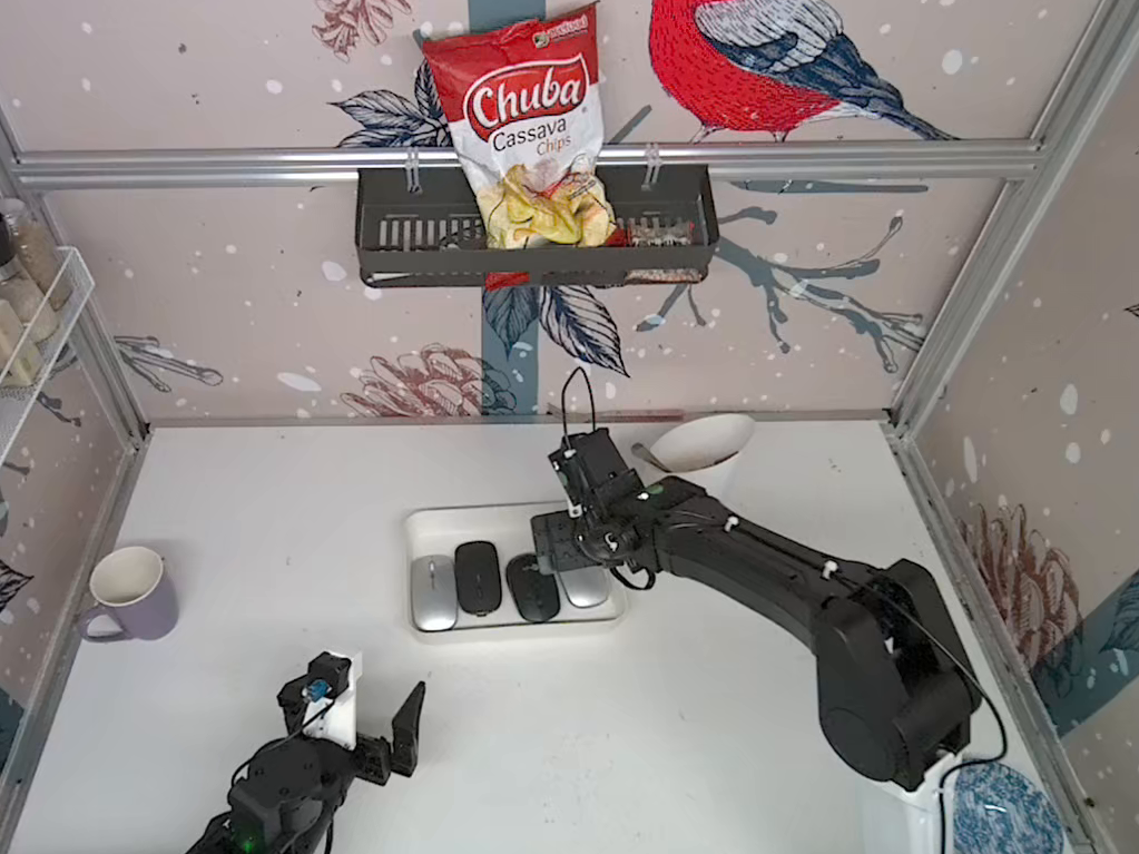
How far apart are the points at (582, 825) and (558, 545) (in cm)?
29.5
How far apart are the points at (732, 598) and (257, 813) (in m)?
0.41
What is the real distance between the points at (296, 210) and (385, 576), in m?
0.48
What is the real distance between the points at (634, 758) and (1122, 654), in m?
0.53
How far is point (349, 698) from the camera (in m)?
0.72
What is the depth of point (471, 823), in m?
0.85
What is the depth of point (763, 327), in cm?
118.5
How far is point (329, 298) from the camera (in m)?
1.12
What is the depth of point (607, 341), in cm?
119.7
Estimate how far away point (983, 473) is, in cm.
111.0
